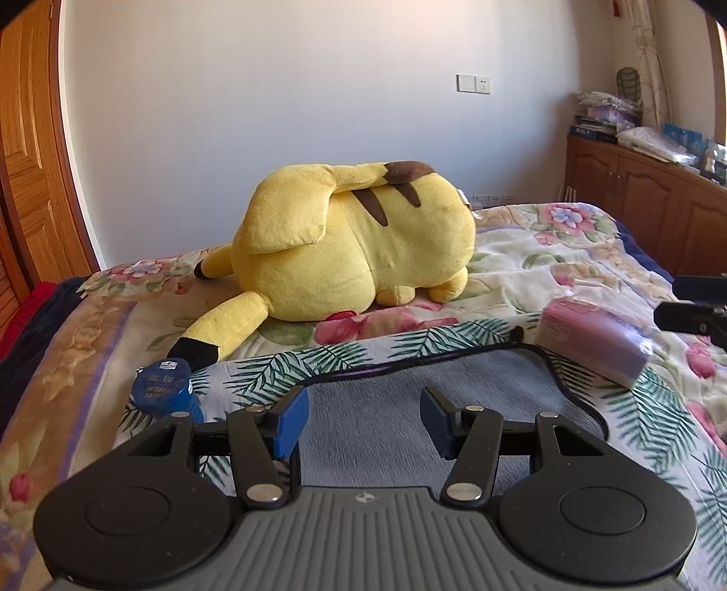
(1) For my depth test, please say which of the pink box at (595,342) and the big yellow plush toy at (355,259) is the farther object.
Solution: Looking at the pink box at (595,342) and the big yellow plush toy at (355,259), the one further back is the big yellow plush toy.
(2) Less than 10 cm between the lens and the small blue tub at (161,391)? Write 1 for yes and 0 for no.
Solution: 0
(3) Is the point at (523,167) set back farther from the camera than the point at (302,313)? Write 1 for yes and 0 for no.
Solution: 1
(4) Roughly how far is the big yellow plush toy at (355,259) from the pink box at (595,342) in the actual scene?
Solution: The big yellow plush toy at (355,259) and the pink box at (595,342) are 33.6 cm apart.
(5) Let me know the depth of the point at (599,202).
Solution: From the look of it, the point at (599,202) is 129.0 cm from the camera.
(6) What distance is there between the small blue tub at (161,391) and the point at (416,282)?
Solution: The straight-line distance between the small blue tub at (161,391) and the point at (416,282) is 38.1 cm.
